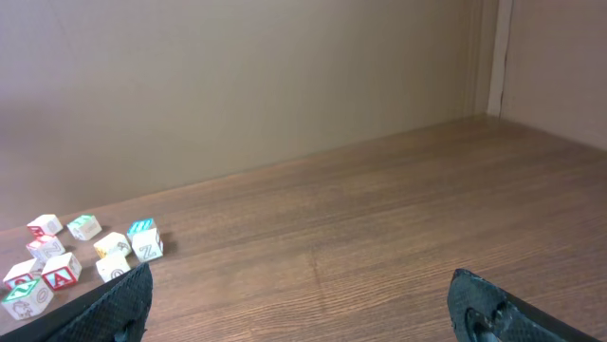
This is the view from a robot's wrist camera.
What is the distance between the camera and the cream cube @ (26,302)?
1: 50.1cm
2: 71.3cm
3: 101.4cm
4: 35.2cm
4: 35.2cm
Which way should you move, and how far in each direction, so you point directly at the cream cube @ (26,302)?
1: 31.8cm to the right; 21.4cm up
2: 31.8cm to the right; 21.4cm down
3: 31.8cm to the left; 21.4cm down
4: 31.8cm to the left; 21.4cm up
3: 31.8cm to the left; 21.4cm down
